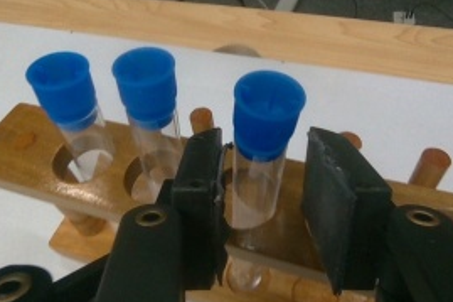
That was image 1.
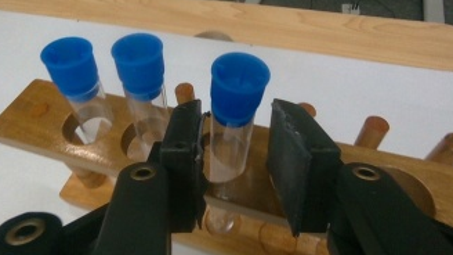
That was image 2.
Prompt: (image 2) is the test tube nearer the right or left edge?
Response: left

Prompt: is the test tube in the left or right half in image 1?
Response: left

